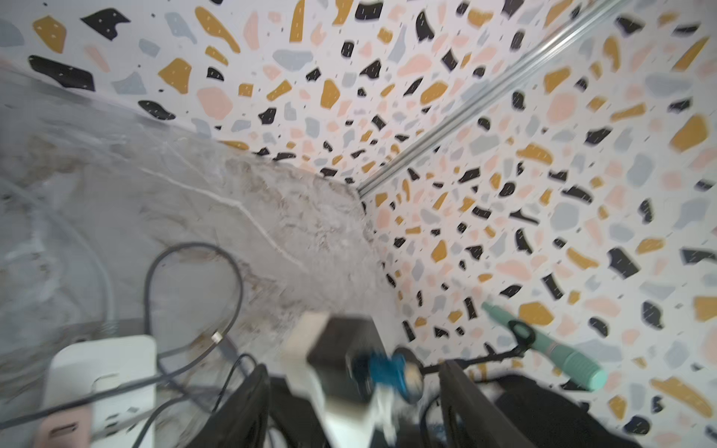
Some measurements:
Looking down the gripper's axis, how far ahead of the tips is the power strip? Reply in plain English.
Approximately 94 mm.
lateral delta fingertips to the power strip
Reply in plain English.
Close to 245 mm left.
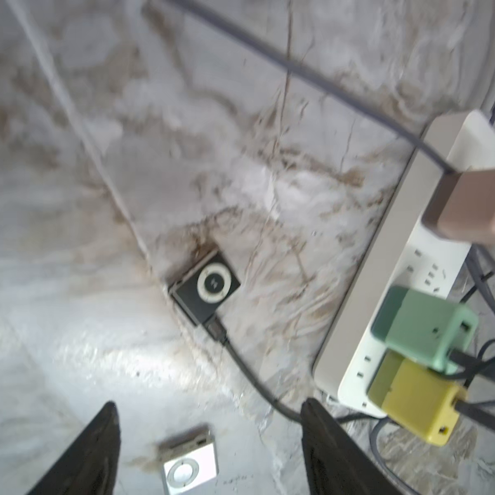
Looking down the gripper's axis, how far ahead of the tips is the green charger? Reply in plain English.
Approximately 87 mm.
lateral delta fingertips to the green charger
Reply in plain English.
Close to 147 mm right.
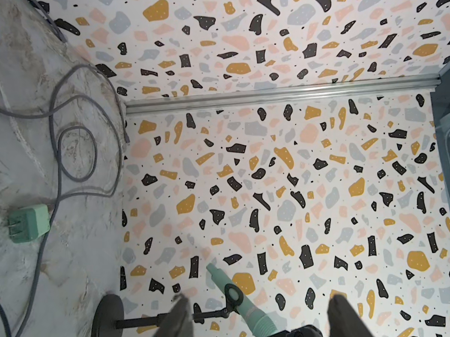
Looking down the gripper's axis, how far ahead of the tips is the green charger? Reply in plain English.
Approximately 247 mm.
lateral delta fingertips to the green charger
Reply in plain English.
Close to 314 mm left.
